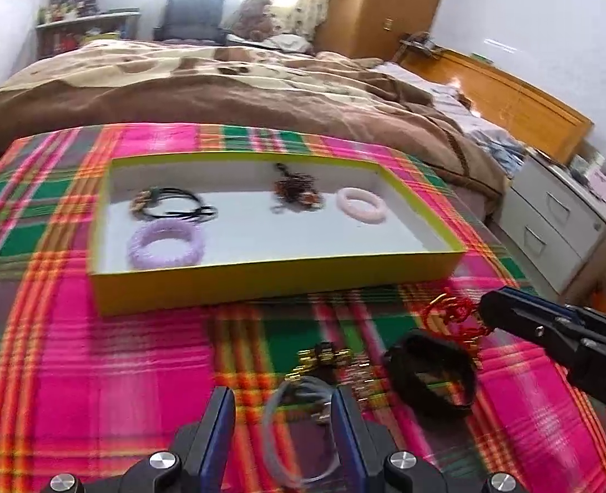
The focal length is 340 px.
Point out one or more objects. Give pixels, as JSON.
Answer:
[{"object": "grey hair tie", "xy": [302, 438]}]

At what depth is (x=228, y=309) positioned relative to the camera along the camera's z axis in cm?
19.7

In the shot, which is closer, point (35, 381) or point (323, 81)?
point (35, 381)

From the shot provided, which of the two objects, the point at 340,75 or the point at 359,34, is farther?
the point at 359,34

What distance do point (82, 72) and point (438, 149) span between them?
40.25 inches

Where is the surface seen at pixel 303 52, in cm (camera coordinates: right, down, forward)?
(2.5, -154.6, 239.3)

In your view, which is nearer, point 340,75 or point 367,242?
point 367,242

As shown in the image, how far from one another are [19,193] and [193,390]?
263mm

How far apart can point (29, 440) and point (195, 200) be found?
220mm

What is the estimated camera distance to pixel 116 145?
0.342 metres

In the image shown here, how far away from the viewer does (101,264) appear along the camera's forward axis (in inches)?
7.30

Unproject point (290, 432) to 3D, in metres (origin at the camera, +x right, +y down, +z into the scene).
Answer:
(-0.005, 0.088, 0.146)

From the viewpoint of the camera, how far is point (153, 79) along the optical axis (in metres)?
0.724

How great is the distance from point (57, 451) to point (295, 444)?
0.116m

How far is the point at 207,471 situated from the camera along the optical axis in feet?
0.219

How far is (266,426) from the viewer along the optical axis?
0.474 feet

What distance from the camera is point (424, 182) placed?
45.9 centimetres

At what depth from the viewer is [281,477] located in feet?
0.415
